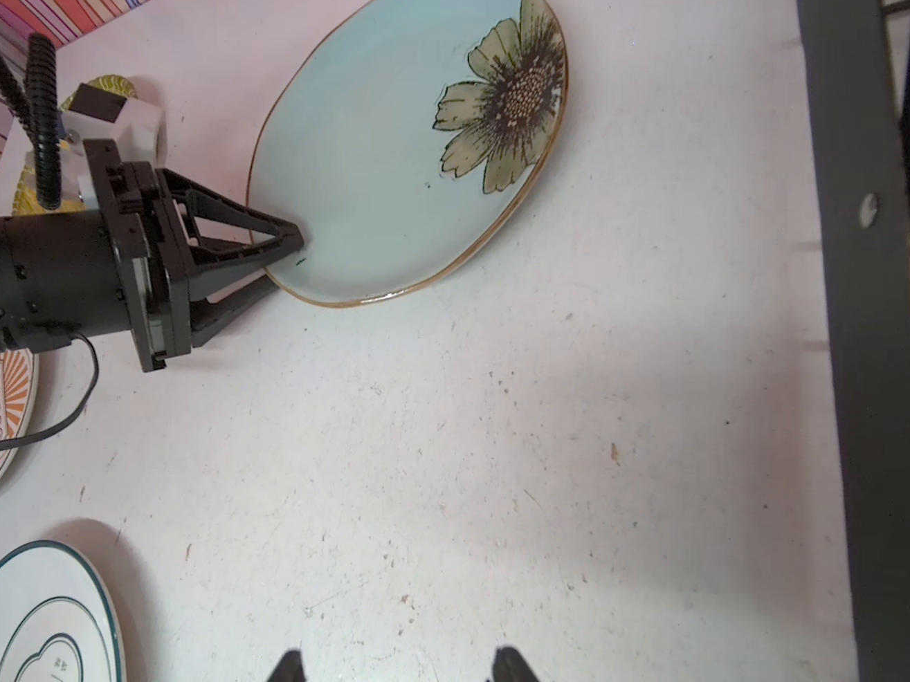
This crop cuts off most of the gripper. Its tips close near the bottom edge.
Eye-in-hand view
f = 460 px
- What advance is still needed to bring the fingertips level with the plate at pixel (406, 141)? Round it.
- 26 centimeters
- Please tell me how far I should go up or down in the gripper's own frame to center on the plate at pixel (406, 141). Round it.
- up by 10 centimeters
